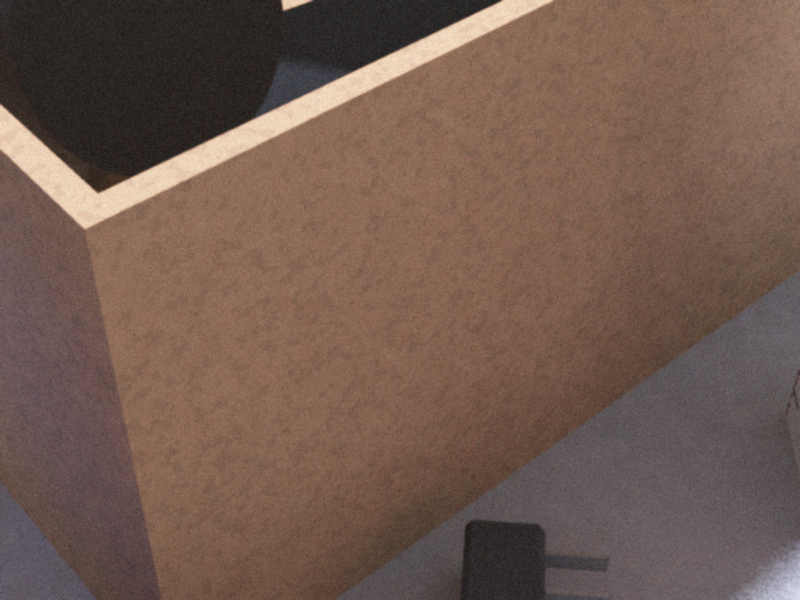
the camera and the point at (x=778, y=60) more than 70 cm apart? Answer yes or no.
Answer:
No
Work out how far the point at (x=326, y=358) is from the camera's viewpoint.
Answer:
31.9 cm
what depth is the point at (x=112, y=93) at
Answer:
33.6 cm
